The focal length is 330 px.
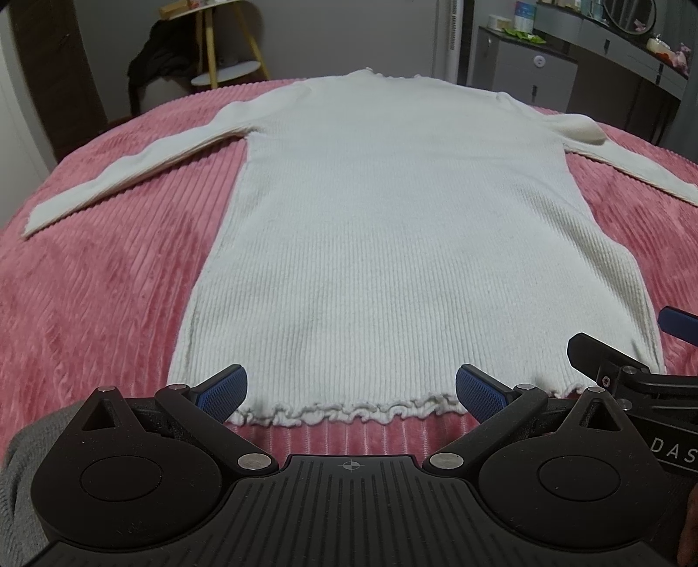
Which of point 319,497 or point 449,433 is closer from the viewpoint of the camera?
point 319,497

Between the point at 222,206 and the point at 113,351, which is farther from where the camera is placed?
the point at 222,206

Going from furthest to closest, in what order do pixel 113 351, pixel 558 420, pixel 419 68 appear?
pixel 419 68, pixel 113 351, pixel 558 420

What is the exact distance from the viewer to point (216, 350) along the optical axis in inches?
8.05

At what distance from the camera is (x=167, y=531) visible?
0.123 feet

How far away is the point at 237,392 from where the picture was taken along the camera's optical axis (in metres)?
0.13

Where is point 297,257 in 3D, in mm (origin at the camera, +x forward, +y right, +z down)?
(248, -40, -25)

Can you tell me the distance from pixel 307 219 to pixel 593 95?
2168 mm

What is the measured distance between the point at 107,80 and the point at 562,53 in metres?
2.82

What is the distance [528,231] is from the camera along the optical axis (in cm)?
25.6

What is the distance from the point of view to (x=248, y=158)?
333 mm

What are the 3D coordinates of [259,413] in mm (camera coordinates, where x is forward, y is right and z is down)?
(181, -54, 74)

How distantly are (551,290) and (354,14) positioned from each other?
1.83 meters

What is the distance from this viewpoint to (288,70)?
1.59m

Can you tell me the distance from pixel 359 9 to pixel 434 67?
532mm

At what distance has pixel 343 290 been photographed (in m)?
0.23

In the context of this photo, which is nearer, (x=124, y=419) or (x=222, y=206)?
(x=124, y=419)

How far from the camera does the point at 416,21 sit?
1.28 meters

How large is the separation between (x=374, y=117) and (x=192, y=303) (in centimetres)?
32.7

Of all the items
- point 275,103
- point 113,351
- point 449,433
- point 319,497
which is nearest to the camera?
point 319,497

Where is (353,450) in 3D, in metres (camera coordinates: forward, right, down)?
(0.169, 0.002, 0.091)

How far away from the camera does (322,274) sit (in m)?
0.24

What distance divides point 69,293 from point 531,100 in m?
1.68
